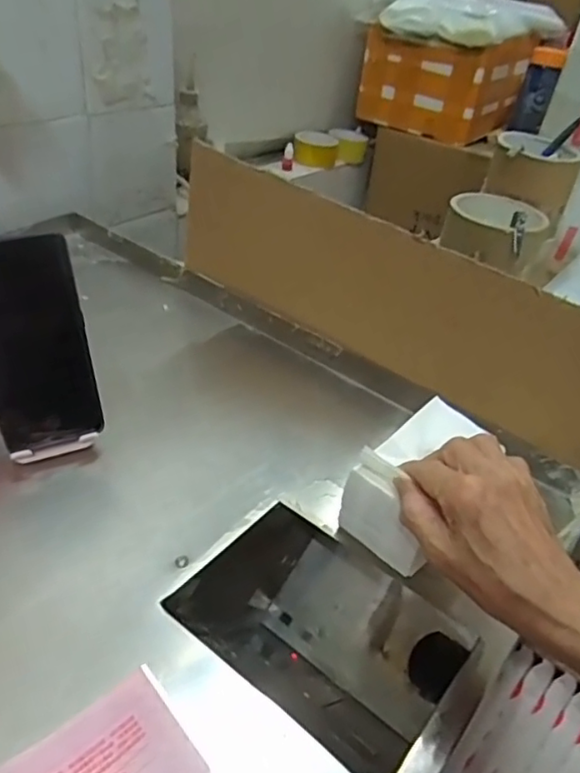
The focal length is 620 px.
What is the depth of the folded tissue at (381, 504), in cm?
42.7
